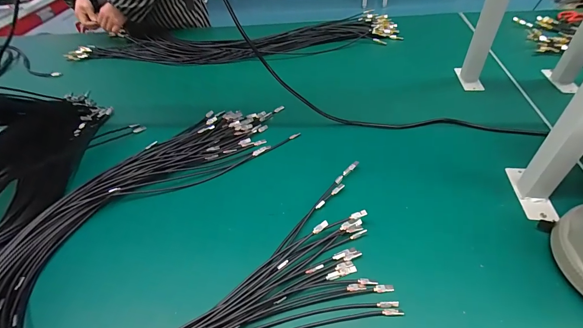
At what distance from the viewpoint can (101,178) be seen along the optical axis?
19.72 inches

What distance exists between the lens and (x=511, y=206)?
41.6cm

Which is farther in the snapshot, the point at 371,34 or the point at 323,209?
the point at 371,34

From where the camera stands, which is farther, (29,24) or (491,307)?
(29,24)

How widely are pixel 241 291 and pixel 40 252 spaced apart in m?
0.300

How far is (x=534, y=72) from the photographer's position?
26.13 inches

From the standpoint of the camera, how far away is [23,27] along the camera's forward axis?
142.3 cm

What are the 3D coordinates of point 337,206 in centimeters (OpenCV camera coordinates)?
(6.9, 6.4, 44.7)

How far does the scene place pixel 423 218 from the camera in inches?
16.44

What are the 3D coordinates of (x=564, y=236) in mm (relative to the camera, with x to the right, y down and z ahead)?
(318, 85, 343)

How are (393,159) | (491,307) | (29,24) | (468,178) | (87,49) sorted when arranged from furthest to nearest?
(29,24), (87,49), (393,159), (468,178), (491,307)

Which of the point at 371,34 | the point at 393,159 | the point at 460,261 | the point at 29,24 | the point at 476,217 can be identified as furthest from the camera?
the point at 29,24

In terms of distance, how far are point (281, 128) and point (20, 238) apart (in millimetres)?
439

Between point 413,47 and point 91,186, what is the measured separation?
78.1 centimetres

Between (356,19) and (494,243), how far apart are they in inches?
30.07

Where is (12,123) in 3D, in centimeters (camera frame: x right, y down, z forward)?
(-51.3, -7.3, 56.6)

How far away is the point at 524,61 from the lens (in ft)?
2.291

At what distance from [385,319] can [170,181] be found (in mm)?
395

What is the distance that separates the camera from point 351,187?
46.2 cm

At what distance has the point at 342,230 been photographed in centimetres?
39.7

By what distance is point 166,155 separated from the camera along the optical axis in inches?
21.23

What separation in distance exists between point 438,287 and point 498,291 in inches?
2.54
